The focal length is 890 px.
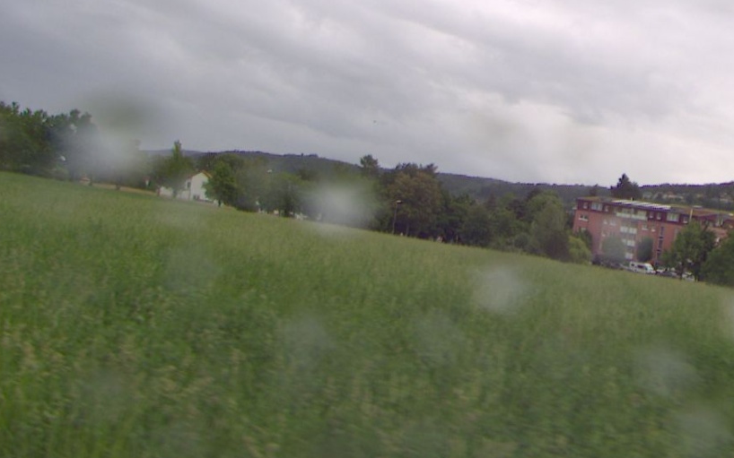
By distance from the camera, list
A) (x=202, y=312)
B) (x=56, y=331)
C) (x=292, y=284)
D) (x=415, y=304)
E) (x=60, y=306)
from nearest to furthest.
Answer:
(x=56, y=331) < (x=60, y=306) < (x=202, y=312) < (x=415, y=304) < (x=292, y=284)

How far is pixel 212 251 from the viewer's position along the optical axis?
1313cm

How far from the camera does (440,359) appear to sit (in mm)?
6503

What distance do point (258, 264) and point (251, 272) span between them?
17.6 inches

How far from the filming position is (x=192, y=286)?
9.30 meters

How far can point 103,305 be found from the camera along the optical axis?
7277 millimetres

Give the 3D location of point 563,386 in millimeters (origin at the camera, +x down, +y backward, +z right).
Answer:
(1093, -6202, 1409)

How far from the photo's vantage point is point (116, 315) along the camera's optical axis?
7.32 meters

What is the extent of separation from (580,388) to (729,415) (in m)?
1.15

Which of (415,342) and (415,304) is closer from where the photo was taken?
(415,342)

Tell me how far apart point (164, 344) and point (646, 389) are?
3.40 meters

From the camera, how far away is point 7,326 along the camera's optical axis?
6.62 meters

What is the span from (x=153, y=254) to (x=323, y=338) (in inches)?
219

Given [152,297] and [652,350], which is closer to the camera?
[152,297]

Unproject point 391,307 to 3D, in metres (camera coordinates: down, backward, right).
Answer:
(0.81, -9.58, 0.29)

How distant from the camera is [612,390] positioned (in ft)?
19.5

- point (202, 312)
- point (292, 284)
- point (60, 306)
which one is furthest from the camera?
point (292, 284)

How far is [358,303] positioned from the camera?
956 cm

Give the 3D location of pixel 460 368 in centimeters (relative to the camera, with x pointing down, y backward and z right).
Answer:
(102, -666, 72)

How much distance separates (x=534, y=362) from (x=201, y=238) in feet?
27.7

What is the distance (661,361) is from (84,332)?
4728 mm

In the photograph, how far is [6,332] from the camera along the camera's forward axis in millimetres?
6620

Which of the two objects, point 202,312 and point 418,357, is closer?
point 418,357
